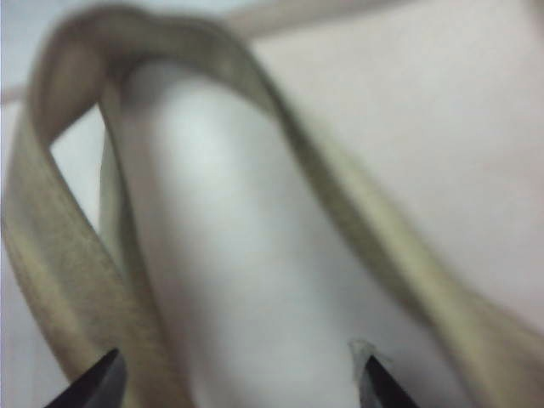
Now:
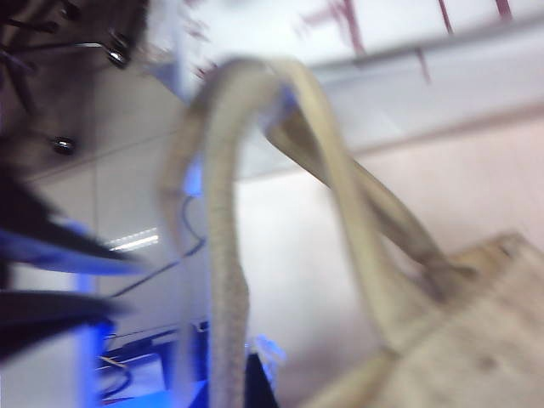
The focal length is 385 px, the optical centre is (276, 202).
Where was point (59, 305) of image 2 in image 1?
moved
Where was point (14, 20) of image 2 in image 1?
out of view
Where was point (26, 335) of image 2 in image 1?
moved
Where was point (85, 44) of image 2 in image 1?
out of view
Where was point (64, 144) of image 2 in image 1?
out of view
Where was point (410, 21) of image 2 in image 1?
out of view
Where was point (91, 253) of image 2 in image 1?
moved
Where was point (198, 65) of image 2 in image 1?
out of view
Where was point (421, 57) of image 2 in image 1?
out of view
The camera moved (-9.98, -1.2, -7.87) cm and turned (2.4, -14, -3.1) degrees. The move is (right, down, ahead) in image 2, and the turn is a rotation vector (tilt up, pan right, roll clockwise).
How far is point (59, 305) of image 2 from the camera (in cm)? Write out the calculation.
Same point in image 1: it moved, so can't triangulate
Estimated depth ≈ 14.2 cm
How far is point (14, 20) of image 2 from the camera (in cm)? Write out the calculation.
Same point in image 1: out of view, so can't triangulate
Estimated depth ≈ 116.9 cm
